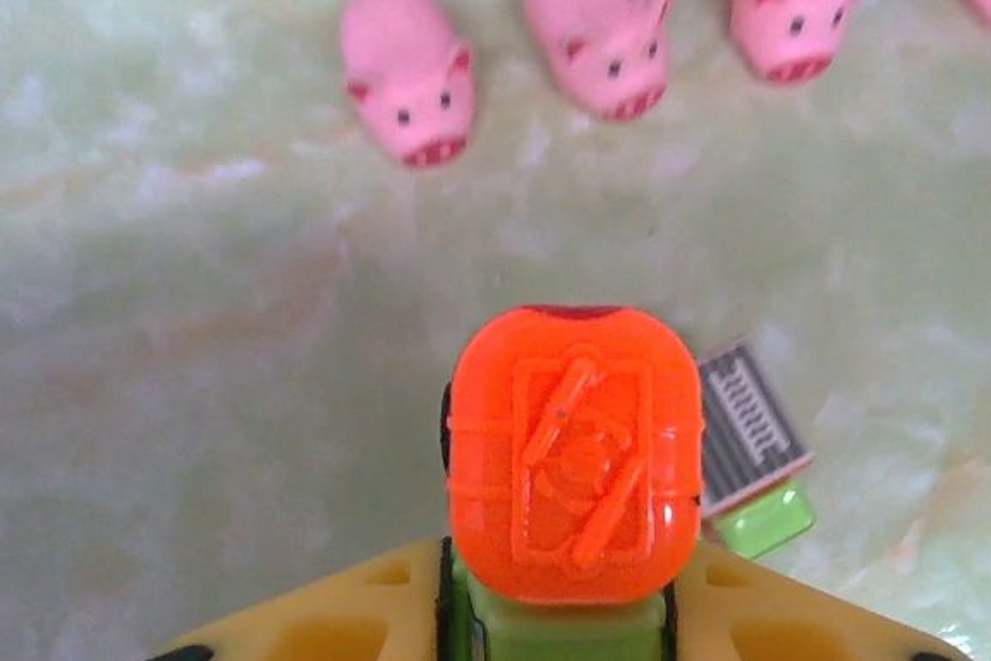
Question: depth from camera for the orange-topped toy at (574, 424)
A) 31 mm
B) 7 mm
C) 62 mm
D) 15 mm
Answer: C)

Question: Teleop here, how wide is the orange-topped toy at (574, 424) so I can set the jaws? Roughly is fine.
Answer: 24 mm

